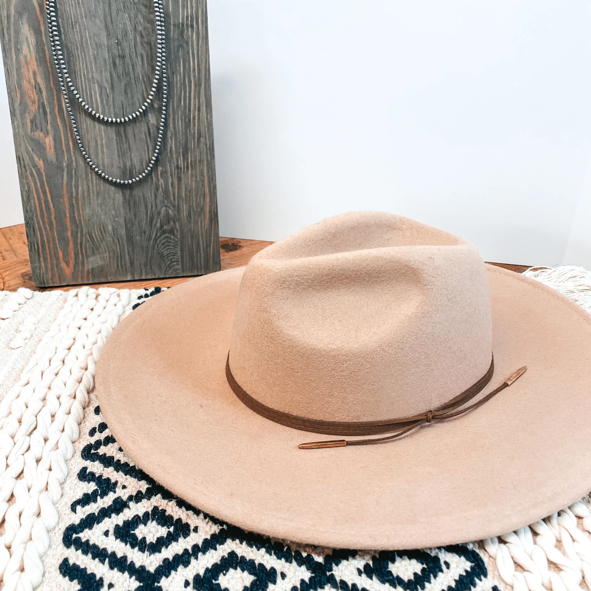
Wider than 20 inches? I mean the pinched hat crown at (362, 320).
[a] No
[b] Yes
[a] No

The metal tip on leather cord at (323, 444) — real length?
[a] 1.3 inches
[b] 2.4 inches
[a] 1.3 inches

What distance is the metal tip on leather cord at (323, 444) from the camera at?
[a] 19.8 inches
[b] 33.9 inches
[a] 19.8 inches

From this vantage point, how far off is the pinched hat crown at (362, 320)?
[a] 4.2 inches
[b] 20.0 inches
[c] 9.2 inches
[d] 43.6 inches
[b] 20.0 inches

